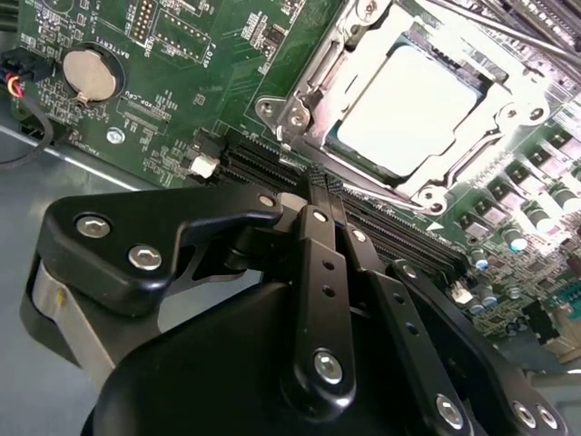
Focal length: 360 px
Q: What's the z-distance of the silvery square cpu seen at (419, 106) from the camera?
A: 5.4 inches.
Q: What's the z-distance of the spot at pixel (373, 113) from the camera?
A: 5.5 inches.
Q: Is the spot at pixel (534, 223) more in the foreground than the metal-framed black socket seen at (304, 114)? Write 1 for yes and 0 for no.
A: 0
